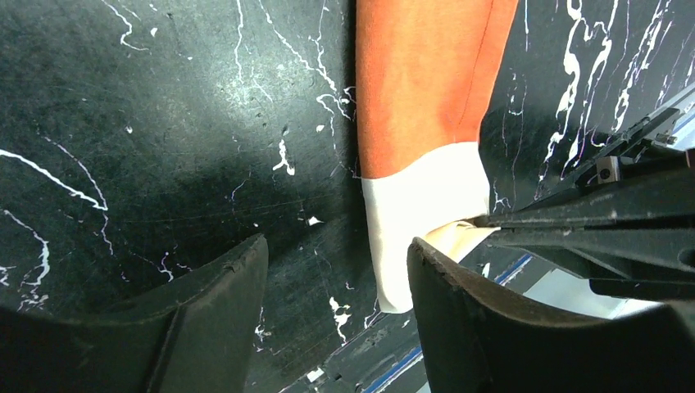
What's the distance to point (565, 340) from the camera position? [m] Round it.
0.05

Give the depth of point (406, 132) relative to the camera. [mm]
157

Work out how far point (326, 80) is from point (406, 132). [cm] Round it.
4

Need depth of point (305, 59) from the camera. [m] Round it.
0.13

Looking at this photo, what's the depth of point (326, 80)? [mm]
138

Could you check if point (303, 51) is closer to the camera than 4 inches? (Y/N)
N.

